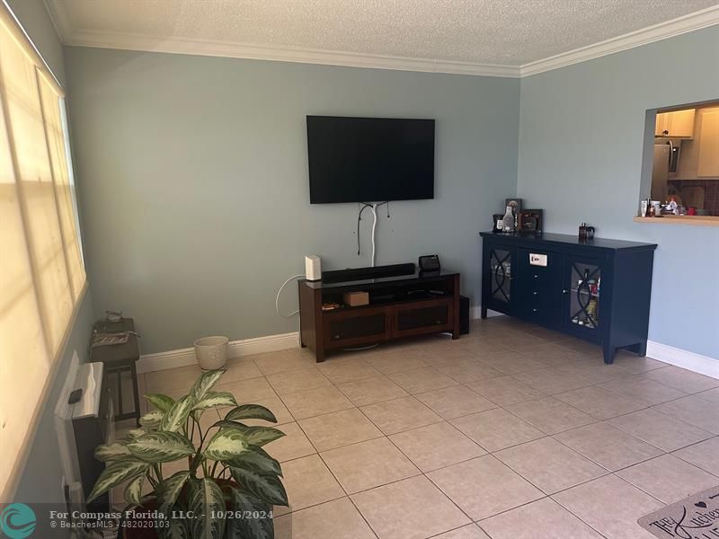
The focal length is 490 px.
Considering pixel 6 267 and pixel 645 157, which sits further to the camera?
pixel 645 157

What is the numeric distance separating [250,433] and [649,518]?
1665 mm

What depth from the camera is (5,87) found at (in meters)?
1.53

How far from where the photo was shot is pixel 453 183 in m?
4.58

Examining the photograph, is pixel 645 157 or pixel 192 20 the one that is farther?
pixel 645 157

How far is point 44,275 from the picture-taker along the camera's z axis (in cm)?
185

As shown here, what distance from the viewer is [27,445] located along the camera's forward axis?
1.33 m

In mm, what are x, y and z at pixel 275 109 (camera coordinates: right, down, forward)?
(-658, -1257, 3809)

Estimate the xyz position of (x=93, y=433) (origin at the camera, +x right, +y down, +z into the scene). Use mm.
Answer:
(-1004, 620, 1839)

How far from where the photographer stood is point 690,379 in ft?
10.9

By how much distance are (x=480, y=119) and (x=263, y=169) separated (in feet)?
7.04

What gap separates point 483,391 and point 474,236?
6.37 ft

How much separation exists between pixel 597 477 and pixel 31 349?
235 centimetres

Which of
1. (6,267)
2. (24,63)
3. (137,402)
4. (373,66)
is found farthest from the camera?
(373,66)

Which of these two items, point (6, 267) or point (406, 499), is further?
point (406, 499)

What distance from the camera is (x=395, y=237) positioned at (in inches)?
173

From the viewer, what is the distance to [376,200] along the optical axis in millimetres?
4227

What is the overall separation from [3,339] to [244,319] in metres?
2.74

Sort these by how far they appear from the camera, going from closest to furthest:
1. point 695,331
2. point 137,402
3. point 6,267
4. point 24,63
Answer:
1. point 6,267
2. point 24,63
3. point 137,402
4. point 695,331

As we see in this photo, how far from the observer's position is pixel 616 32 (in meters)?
3.53

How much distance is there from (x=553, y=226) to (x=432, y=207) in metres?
1.13

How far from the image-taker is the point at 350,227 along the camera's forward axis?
13.8 feet

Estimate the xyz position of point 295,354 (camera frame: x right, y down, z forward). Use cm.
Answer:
(-53, 70, 400)
